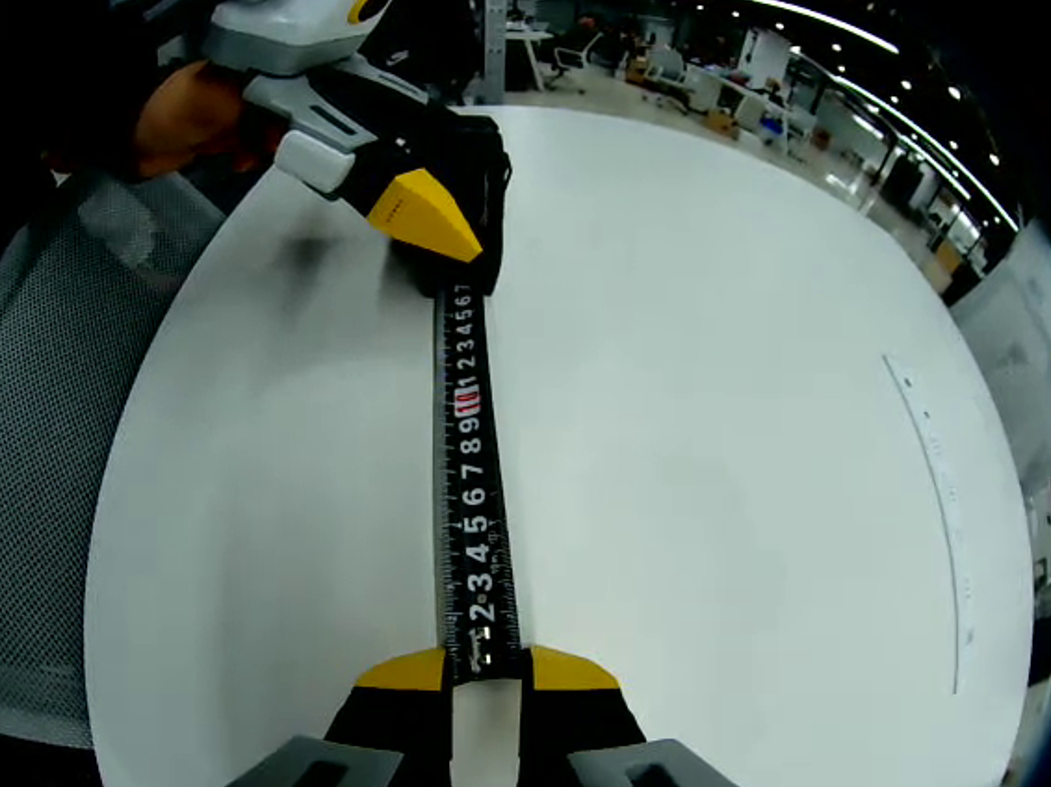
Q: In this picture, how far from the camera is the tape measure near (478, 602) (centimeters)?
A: 11.3 cm
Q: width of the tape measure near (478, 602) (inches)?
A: 0.9 in
